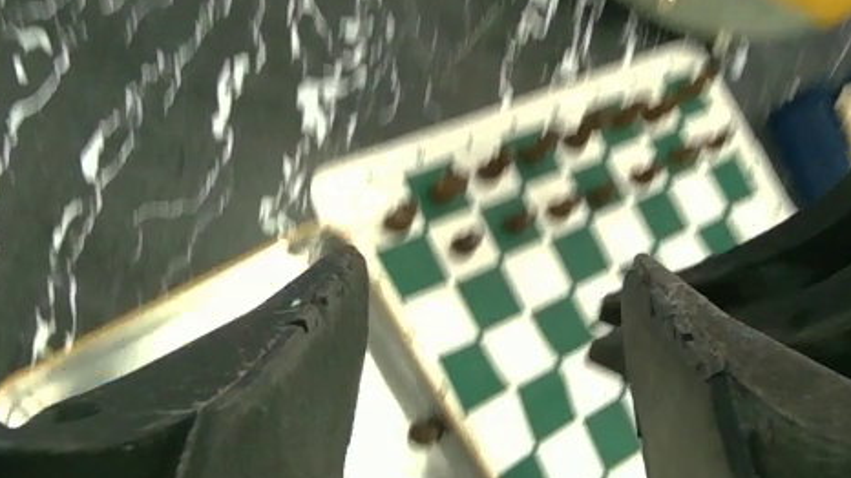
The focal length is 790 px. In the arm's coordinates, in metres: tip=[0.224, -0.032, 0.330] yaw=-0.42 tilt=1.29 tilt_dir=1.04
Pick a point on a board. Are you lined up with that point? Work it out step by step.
Board: at (493, 303)
Going straight down, the gripper lands at: (273, 414)
Gap right in the image ~ 0.125 m
Gap up in the image ~ 0.071 m
Image right, in the arm's axes = (cos(yaw), sin(yaw)) = (cos(-0.42), sin(-0.42)) = (0.913, -0.408)
Image up, in the arm's axes = (-sin(yaw), cos(yaw)) = (0.408, 0.913)
Move = gap right * image right + gap up * image up = 0.125 * (0.913, -0.408) + 0.071 * (0.408, 0.913) = (0.143, 0.014) m
New position = tip + move = (0.224, -0.032) + (0.143, 0.014) = (0.367, -0.018) m
Distance to move = sqrt(0.143**2 + 0.014**2) = 0.144 m
Lined up (within 0.02 m)? 0.144 >= 0.02, so no
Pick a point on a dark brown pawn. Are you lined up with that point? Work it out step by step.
Dark brown pawn: at (397, 221)
Going straight down, the gripper lands at: (273, 414)
Gap right in the image ~ 0.059 m
Gap up in the image ~ 0.115 m
Image right, in the arm's axes = (cos(yaw), sin(yaw)) = (cos(-0.42), sin(-0.42)) = (0.913, -0.408)
Image up, in the arm's axes = (-sin(yaw), cos(yaw)) = (0.408, 0.913)
Move = gap right * image right + gap up * image up = 0.059 * (0.913, -0.408) + 0.115 * (0.408, 0.913) = (0.101, 0.081) m
New position = tip + move = (0.224, -0.032) + (0.101, 0.081) = (0.325, 0.049) m
Distance to move = sqrt(0.101**2 + 0.081**2) = 0.129 m
Lined up (within 0.02 m)? 0.129 >= 0.02, so no
